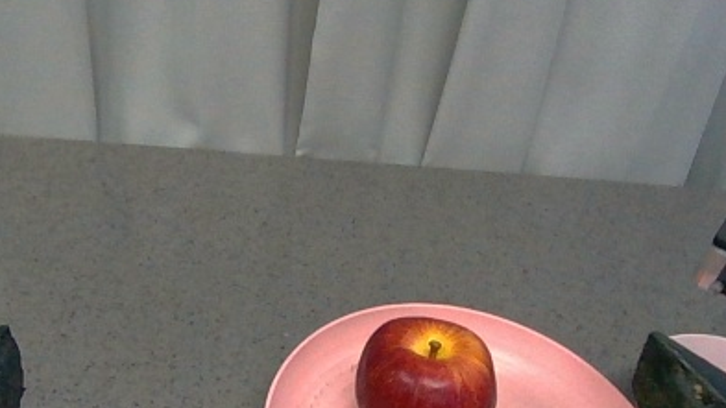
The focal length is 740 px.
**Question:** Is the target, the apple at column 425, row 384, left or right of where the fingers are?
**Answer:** right

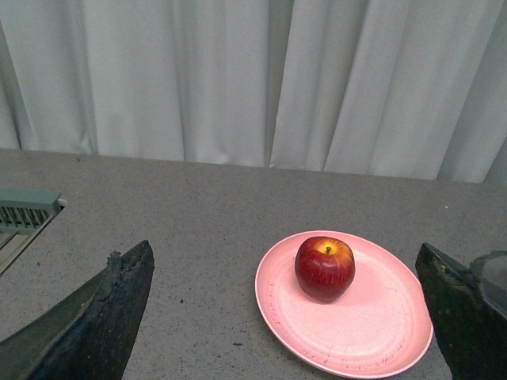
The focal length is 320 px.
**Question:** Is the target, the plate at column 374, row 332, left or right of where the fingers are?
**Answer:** right

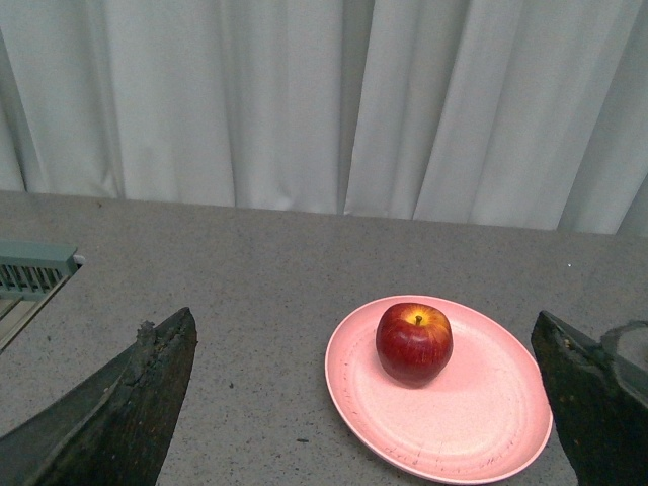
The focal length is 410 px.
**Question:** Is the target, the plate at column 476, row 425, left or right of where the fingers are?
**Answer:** right

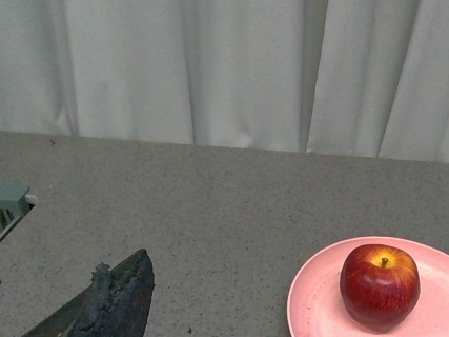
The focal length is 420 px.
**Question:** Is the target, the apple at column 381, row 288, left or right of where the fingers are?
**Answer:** right

